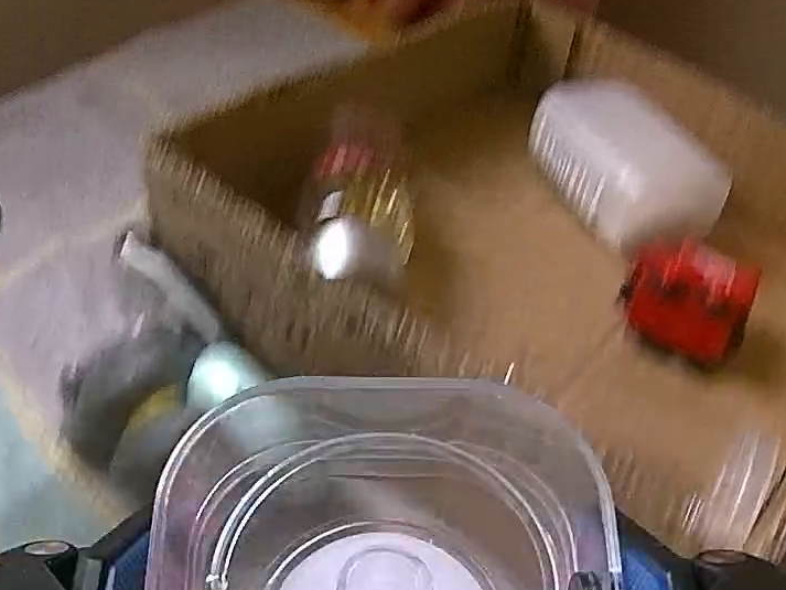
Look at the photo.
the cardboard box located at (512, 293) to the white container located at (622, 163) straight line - 80 mm
